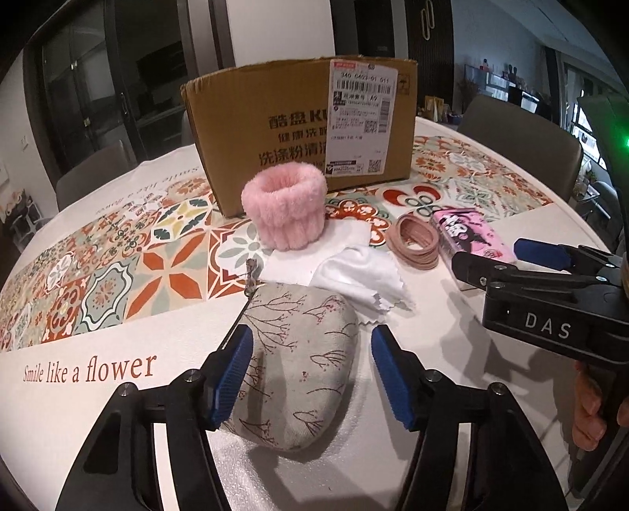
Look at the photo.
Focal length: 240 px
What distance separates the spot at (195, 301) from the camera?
about 17.1 cm

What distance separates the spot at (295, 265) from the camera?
about 18.4 cm

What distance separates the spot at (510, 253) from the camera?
about 14.1 cm

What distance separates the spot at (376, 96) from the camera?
about 18.7 cm

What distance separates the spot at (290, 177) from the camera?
about 20.5 cm

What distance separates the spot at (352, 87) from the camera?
about 17.6 cm

